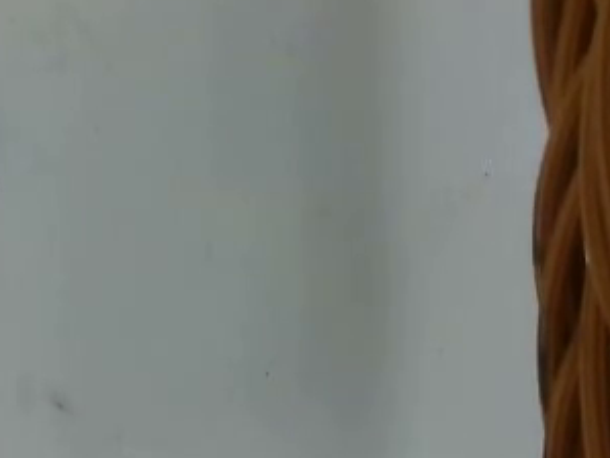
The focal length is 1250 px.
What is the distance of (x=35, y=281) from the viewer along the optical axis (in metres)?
0.316

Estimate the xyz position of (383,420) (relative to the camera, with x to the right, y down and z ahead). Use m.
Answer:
(0.023, 0.056, 0.368)

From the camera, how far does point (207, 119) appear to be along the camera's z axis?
350mm

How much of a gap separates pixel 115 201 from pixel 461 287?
0.384ft

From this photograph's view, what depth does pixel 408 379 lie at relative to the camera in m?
0.374

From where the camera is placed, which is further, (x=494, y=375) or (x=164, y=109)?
(x=494, y=375)

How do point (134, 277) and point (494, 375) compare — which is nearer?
point (134, 277)

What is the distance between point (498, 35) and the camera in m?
0.411

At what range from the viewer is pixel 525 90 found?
0.414 metres

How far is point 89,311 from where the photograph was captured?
12.71 inches

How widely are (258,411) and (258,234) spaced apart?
0.164 feet

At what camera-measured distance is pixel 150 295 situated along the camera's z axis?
333 millimetres

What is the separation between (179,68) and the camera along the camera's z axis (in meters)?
0.347

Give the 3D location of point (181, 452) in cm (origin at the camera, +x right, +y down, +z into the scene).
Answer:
(-3.3, 6.0, 33.1)

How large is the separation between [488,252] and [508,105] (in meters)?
0.048

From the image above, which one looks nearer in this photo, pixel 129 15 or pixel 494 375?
pixel 129 15

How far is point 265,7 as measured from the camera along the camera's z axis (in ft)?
1.197

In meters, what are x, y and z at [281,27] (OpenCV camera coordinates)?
(-0.007, -0.058, 0.367)

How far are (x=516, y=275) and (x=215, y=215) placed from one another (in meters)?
0.108

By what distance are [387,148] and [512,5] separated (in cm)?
7.1

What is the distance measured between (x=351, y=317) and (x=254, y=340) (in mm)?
33
